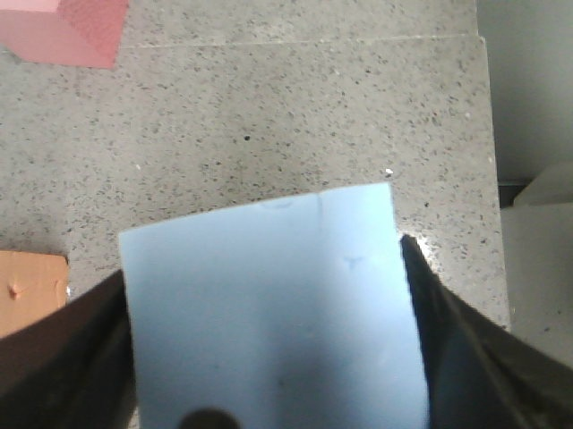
Let me know the depth of pixel 433,319.
approx. 9.5 cm
How far away from the viewer does pixel 164,46 sit?
approx. 28.2 cm
Determine whether pixel 414,315 is positioned at a distance of less than 18 cm from the camera. Yes or no?
yes
If I'm looking through this camera, how far away is pixel 390,18?
approx. 27.0 cm
Estimate the true distance between pixel 100,213 and pixel 433,319.
approx. 22.1 cm
What distance separates pixel 100,213 from the camera?
approx. 26.3 cm
Let me know the depth of pixel 26,156.
approx. 27.5 cm
Guess how far pixel 312,46 is from the lens.
approx. 27.1 cm
